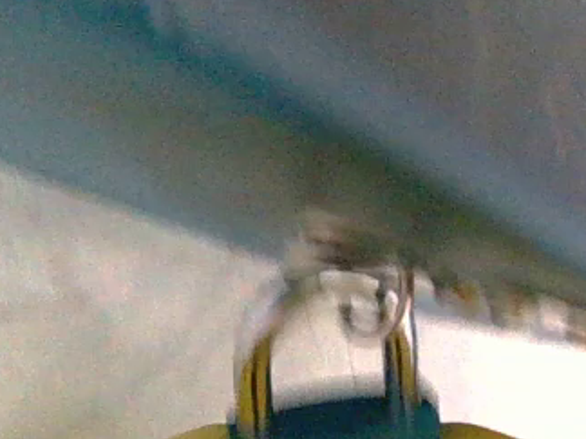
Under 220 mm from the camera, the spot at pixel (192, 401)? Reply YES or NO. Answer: YES
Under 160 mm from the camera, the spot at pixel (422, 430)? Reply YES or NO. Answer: YES
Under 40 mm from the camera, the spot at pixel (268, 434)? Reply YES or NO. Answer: NO
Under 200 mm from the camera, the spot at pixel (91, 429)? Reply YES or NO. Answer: YES
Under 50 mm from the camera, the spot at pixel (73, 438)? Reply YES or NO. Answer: NO
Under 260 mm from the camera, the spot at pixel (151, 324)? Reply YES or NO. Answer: YES
